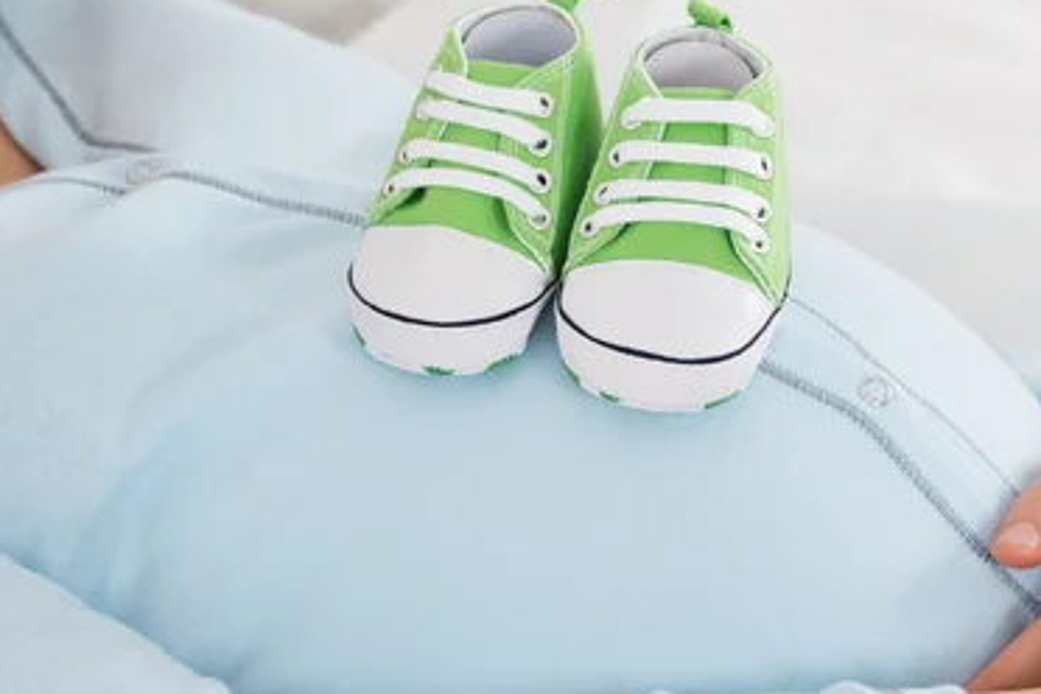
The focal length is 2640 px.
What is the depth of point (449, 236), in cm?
70.1
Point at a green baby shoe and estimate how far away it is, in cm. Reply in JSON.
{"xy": [681, 228], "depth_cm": 70.3}
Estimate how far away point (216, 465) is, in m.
0.706
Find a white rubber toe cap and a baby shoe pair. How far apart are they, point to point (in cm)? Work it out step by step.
White rubber toe cap: at (664, 309), depth ≈ 68.8 cm
Baby shoe pair: at (583, 208), depth ≈ 71.9 cm
Difference in the image plane ≈ 3.6 cm
Depth difference = 71.9 - 68.8 = 3.1 cm
Total distance = √(difference in the image plane² + depth difference²) = √(3.6² + 3.1²) = 4.8 cm
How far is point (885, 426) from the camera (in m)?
0.727
